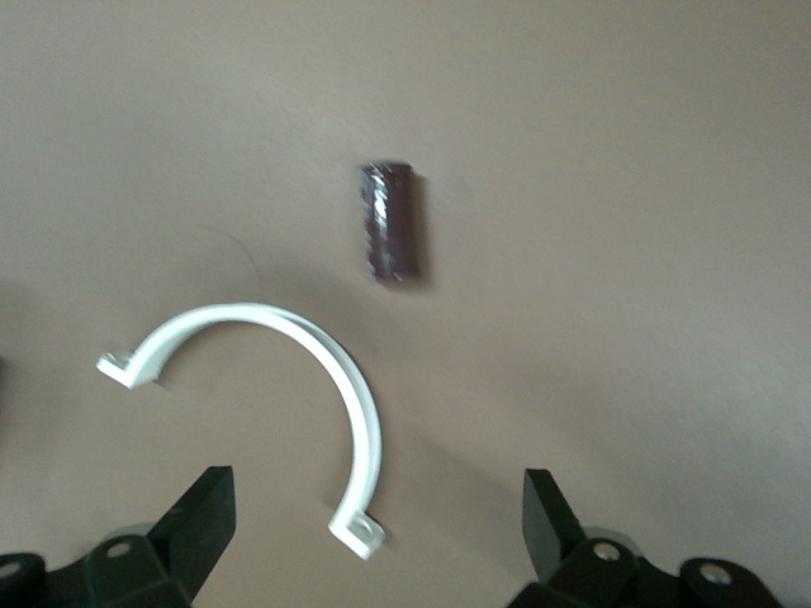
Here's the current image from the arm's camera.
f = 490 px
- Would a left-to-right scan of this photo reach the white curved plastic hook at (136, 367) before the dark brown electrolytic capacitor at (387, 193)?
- yes
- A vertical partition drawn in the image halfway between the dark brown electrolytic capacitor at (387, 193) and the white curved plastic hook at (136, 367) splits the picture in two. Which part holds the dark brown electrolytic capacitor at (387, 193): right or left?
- right
